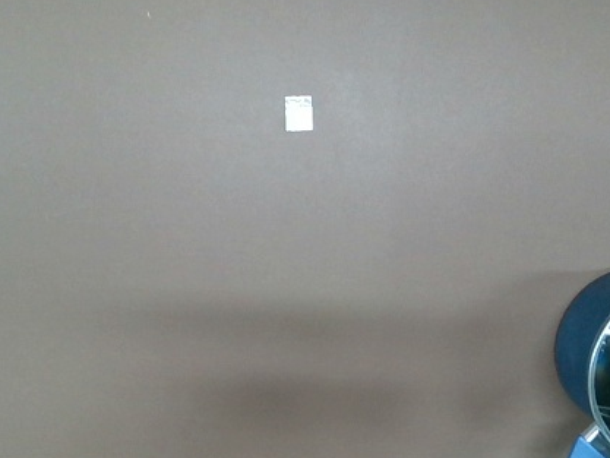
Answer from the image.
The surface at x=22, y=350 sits 55 centimetres from the camera.
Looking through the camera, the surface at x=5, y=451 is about 55 centimetres away.
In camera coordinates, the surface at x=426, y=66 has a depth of 52 centimetres.
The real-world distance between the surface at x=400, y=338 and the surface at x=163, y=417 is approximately 24 centimetres.
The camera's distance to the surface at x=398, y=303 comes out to 53 centimetres.
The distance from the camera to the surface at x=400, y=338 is 54 centimetres.
